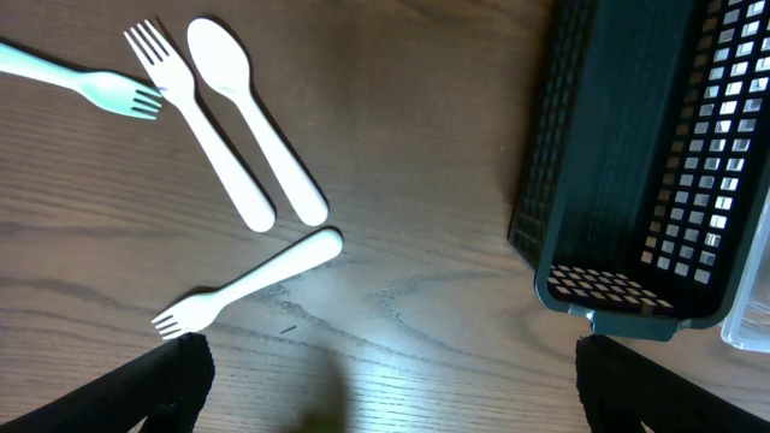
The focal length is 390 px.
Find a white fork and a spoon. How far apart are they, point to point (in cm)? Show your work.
White fork: pixel (161, 60), depth ≈ 26.9 cm
Spoon: pixel (220, 59), depth ≈ 26.9 cm
Offset across the image ≈ 4.1 cm
Depth offset = 26.9 − 26.9 = 0.0 cm
Total distance = √(offset across the image² + depth offset²) = √(4.1² + 0.0²) = 4.1 cm
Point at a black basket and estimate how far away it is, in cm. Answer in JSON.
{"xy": [645, 182], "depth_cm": 30.7}
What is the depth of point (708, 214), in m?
0.26
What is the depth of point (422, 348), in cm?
32.1
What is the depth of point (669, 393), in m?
0.06
